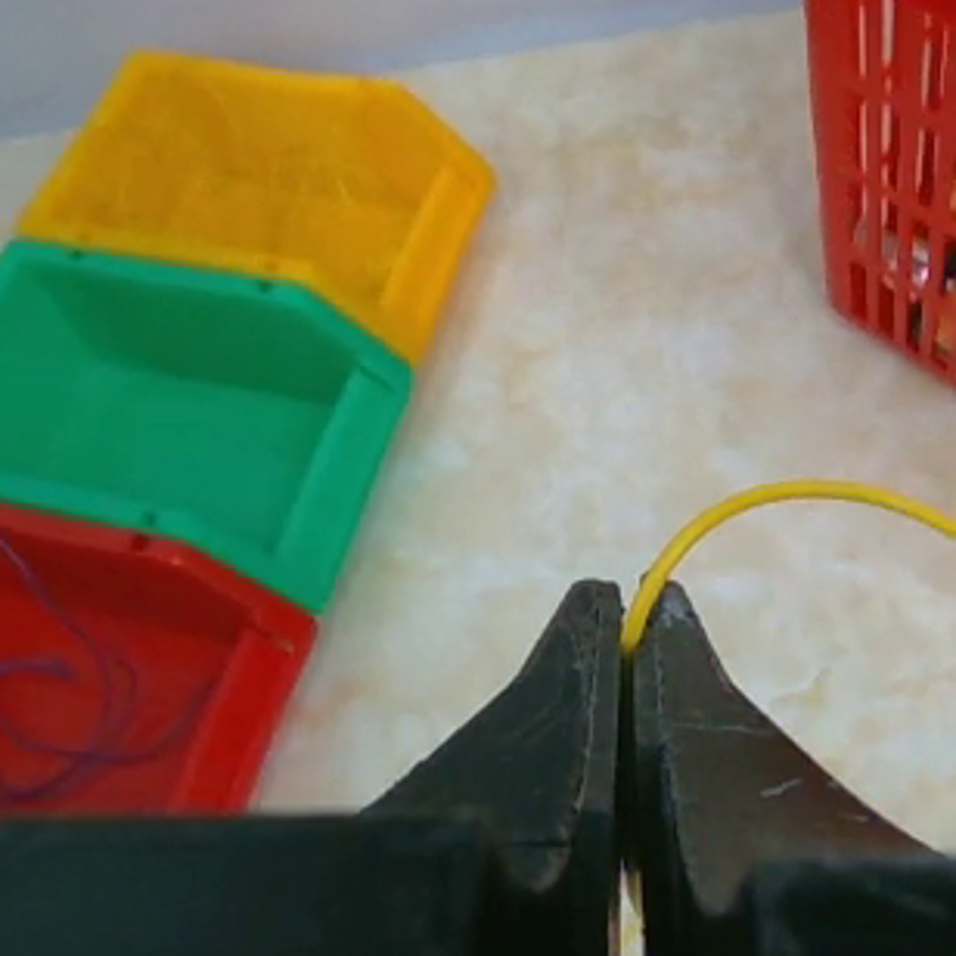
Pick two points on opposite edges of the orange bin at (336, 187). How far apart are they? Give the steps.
True span ≈ 18.3 cm
Opposite edges: (92, 120), (467, 243)
Apparent span = √((467 − 92)² + (243 − 120)²) = 395 px
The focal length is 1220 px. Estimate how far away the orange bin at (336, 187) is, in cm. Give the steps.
Distance from the camera = focal length × true span ÷ apparent span = 1220 × 18.3 ÷ 395 = 56.5 cm
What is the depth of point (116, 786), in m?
0.477
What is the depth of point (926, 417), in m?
0.546
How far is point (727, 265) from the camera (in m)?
0.596
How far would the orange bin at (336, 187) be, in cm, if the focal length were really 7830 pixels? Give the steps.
Distance from the camera = focal length × true span ÷ apparent span = 7830 × 18.3 ÷ 395 = 362.8 cm
